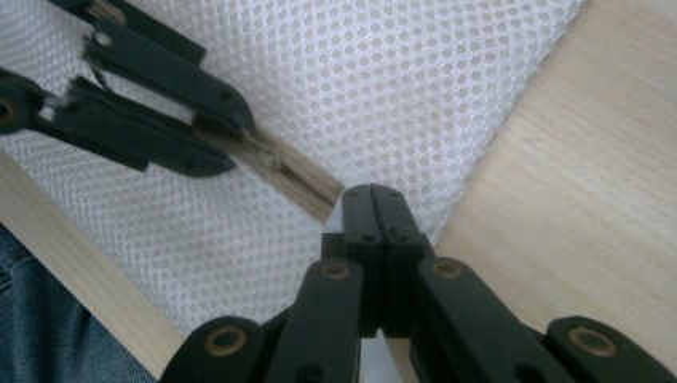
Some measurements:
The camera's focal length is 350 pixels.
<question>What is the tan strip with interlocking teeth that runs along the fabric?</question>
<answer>A zipper</answer>
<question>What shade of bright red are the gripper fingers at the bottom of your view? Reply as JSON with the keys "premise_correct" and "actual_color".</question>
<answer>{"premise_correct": false, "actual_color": "black"}</answer>
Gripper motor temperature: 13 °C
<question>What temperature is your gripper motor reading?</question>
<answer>13 °C</answer>
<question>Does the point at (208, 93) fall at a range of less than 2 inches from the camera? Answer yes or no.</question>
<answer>no</answer>
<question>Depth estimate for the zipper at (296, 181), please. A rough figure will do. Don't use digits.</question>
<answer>four inches</answer>
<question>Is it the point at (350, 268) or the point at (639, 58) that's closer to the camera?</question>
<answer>the point at (350, 268)</answer>
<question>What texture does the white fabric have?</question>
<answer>It has a mesh texture covered in many small holes.</answer>
